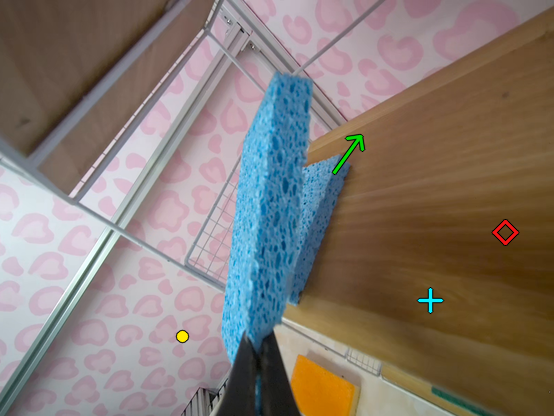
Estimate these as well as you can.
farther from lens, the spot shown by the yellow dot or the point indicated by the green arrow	spot shown by the yellow dot
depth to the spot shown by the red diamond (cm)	10.3
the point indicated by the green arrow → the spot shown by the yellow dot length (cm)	59.9
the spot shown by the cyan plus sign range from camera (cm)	10.9
